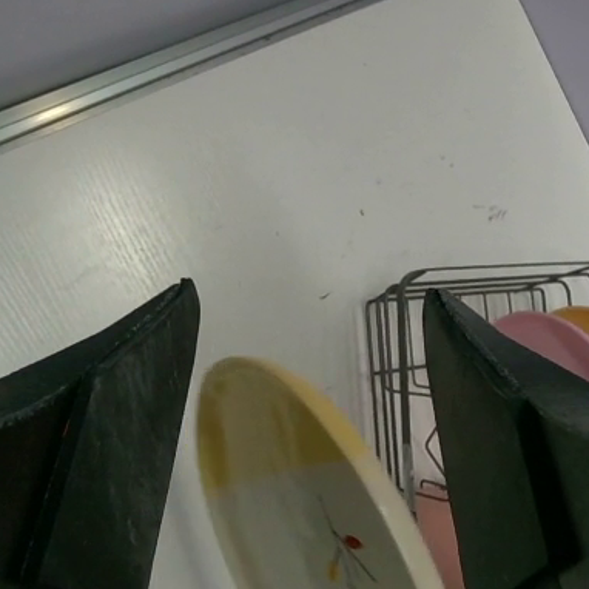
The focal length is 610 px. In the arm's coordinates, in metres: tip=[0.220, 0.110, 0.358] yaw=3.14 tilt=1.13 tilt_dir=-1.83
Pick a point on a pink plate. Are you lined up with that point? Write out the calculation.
Pink plate: at (543, 333)
Where the gripper would land if lowered vertically: (105, 321)
Gap right in the picture ≈ 0.312 m
Gap up in the picture ≈ -0.006 m
Picture right, in the arm's axes = (cos(yaw), sin(yaw)) = (cos(3.14), sin(3.14)) = (-1.000, 0.002)
Picture up, in the arm's axes = (-sin(yaw), cos(yaw)) = (-0.002, -1.000)
Move = gap right × picture right + gap up × picture up = 0.312 × (-1.000, 0.002) + (-0.006) × (-0.002, -1.000) = (-0.312, 0.007) m
New position = tip + move = (0.220, 0.110) + (-0.312, 0.007) = (-0.092, 0.117) m
Length of the move = √((-0.312)² + 0.007²) = 0.312 m
Lined up (within 0.02 m)? 0.312 ≥ 0.02, so no
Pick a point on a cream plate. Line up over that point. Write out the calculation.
Cream plate: at (310, 515)
Where the gripper would land if lowered vertically: (105, 321)
Gap right in the picture ≈ 0.066 m
Gap up in the picture ≈ -0.090 m
Picture right, in the arm's axes = (cos(yaw), sin(yaw)) = (cos(3.14), sin(3.14)) = (-1.000, 0.002)
Picture up, in the arm's axes = (-sin(yaw), cos(yaw)) = (-0.002, -1.000)
Move = gap right × picture right + gap up × picture up = 0.066 × (-1.000, 0.002) + (-0.090) × (-0.002, -1.000) = (-0.066, 0.090) m
New position = tip + move = (0.220, 0.110) + (-0.066, 0.090) = (0.154, 0.200) m
Length of the move = √((-0.066)² + 0.090²) = 0.112 m
Lined up before the move (within 0.02 m)? 0.112 ≥ 0.02, so no
